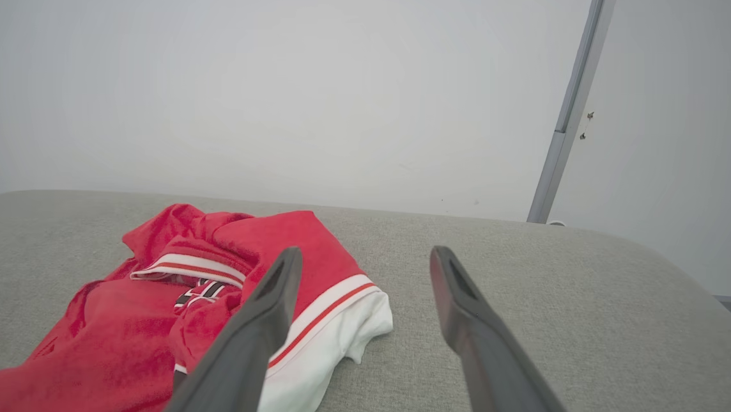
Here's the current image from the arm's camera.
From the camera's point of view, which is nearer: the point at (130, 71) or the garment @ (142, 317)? That would be the garment @ (142, 317).
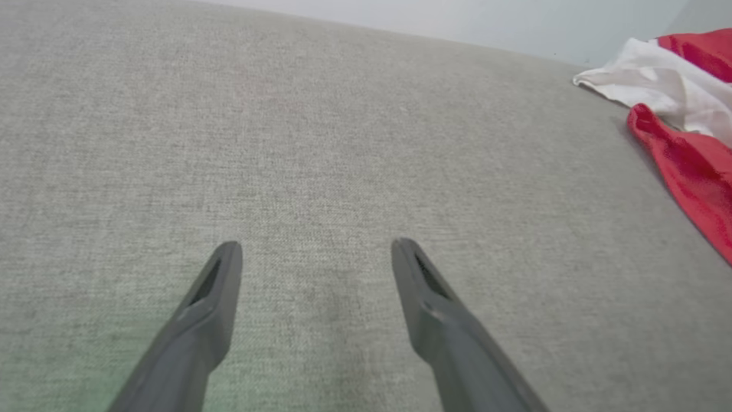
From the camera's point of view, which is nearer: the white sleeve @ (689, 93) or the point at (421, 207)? That would be the point at (421, 207).
